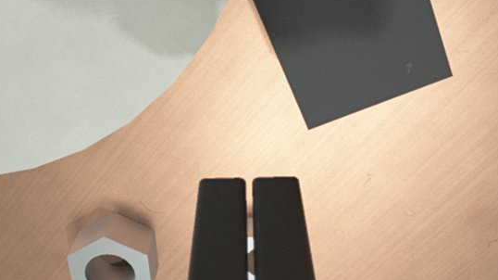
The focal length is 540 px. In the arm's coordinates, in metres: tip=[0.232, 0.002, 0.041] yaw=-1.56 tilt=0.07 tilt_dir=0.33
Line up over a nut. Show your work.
Nut: pixel (108, 276)
Where the gripper would land: (252, 69)
Offset right in the image ≈ -0.063 m
Offset up in the image ≈ -0.088 m
Image right, in the arm's axes = (cos(yaw), sin(yaw)) = (cos(-1.56), sin(-1.56)) = (0.011, -1.000)
Image up, in the arm's axes = (-sin(yaw), cos(yaw)) = (1.000, 0.011)
Move = offset right × image right + offset up × image up = -0.063 × (0.011, -1.000) + (-0.088) × (1.000, 0.011) = (-0.089, 0.062) m
New position = tip + move = (0.232, 0.002) + (-0.089, 0.062) = (0.143, 0.064) m
Length of the move = √((-0.089)² + 0.062²) = 0.108 m
Already lined up (within 0.02 m)? 0.108 ≥ 0.02, so no
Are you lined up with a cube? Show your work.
Cube: pixel (351, 19)
Where the gripper would land: (252, 69)
Offset right in the image ≈ 0.027 m
Offset up in the image ≈ 0.029 m
Image right, in the arm's axes = (cos(yaw), sin(yaw)) = (cos(-1.56), sin(-1.56)) = (0.011, -1.000)
Image up, in the arm's axes = (-sin(yaw), cos(yaw)) = (1.000, 0.011)
Move = offset right × image right + offset up × image up = 0.027 × (0.011, -1.000) + 0.029 × (1.000, 0.011) = (0.029, -0.027) m
New position = tip + move = (0.232, 0.002) + (0.029, -0.027) = (0.261, -0.025) m
Length of the move = √(0.029² + (-0.027)²) = 0.040 m
Lined up (within 0.02 m)? 0.040 ≥ 0.02, so no
